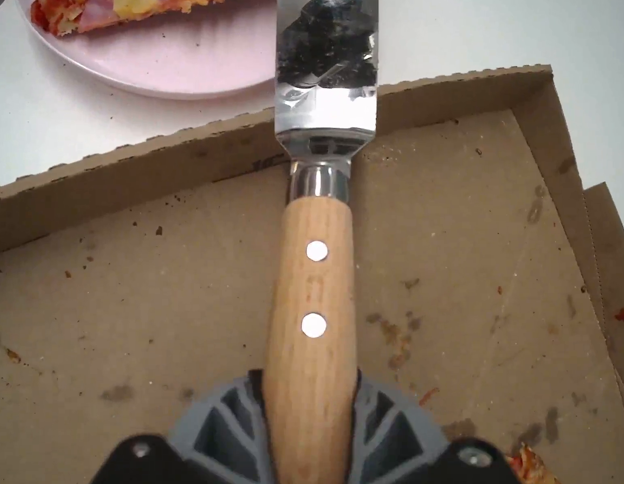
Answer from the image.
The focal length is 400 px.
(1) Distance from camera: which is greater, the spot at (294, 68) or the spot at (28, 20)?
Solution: The spot at (28, 20)
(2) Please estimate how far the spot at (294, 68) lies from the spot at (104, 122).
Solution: 109 millimetres
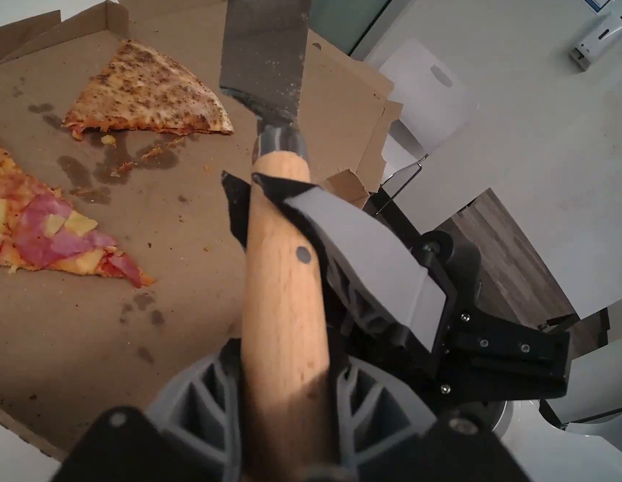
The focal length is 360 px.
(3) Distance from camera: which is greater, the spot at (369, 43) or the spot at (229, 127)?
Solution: The spot at (369, 43)
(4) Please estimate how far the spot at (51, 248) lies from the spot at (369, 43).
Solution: 1846 millimetres
